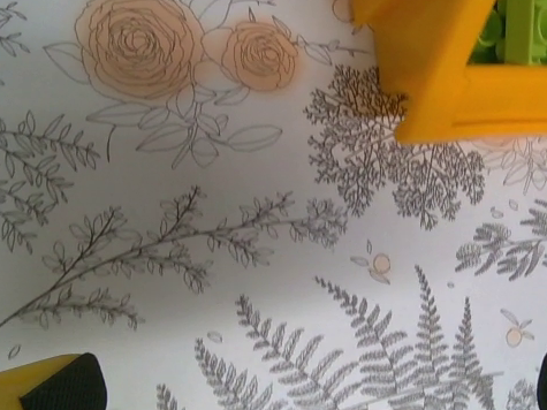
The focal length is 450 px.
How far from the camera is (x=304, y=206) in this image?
0.541ft

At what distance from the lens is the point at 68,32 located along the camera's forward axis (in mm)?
148

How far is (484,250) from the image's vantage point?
0.19 m

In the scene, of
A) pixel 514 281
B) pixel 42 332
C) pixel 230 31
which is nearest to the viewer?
pixel 42 332

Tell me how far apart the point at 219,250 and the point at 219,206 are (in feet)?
0.05

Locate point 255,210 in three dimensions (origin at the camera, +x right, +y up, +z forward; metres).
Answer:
(-0.006, -0.002, 0.160)

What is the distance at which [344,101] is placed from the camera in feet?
0.57

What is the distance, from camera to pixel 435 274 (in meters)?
0.18

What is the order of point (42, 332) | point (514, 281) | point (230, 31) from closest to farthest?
point (42, 332), point (230, 31), point (514, 281)

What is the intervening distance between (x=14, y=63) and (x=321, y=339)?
0.442 feet

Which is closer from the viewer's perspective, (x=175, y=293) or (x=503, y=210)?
(x=175, y=293)

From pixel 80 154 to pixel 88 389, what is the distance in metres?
0.08

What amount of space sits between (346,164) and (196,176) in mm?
57

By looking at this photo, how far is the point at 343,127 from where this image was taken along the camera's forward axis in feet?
0.56

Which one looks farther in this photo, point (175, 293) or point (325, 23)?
point (325, 23)

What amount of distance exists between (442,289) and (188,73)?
12.9cm

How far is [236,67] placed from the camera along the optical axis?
6.40 inches

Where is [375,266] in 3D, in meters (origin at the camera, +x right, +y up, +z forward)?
(0.040, -0.024, 0.171)

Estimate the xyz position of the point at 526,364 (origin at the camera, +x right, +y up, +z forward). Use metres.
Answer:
(0.112, -0.070, 0.187)

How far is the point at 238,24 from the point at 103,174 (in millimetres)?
71

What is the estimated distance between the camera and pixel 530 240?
0.19 meters

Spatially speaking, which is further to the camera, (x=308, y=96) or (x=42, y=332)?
(x=308, y=96)

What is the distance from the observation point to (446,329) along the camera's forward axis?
0.582 feet
